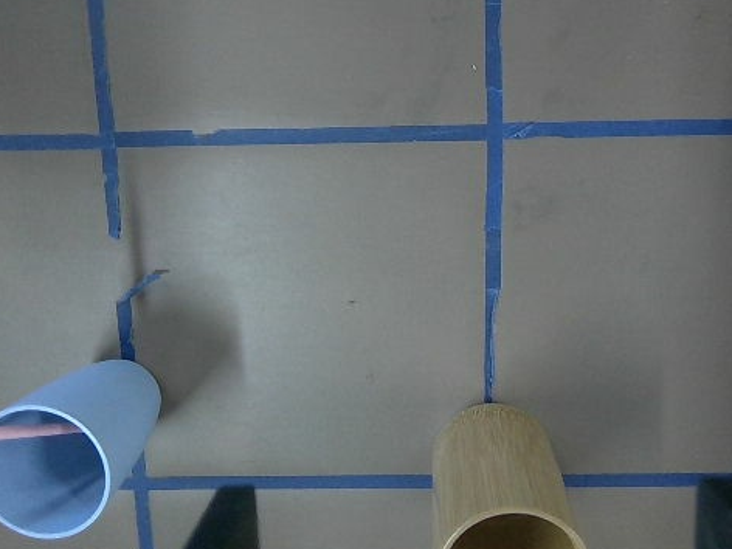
I want to know how far the cup near column 45, row 486 is from the camera.
A) 21.3 cm
B) 10.5 cm
C) 5.2 cm
D) 43.1 cm
D
Is the cup near column 45, row 486 on the left or right of the gripper as seen in the photo?
A) right
B) left
B
